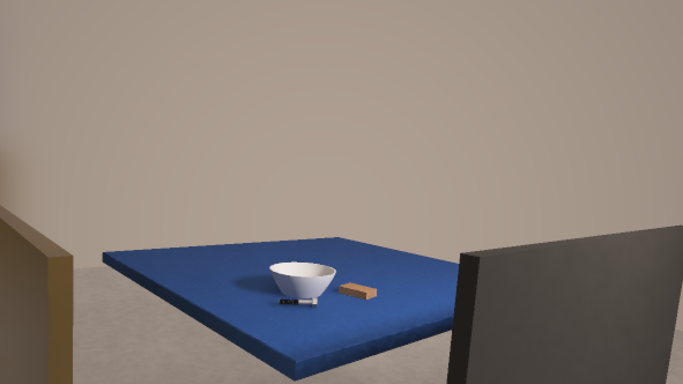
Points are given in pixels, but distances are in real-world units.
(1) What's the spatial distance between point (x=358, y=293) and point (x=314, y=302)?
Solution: ~13 cm
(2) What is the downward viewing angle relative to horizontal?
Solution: ~2 deg
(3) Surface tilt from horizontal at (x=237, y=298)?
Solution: ~0 deg
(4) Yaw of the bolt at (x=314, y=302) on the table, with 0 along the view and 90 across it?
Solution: ~81 deg
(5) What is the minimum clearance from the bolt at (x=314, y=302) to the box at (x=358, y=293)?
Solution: ~11 cm
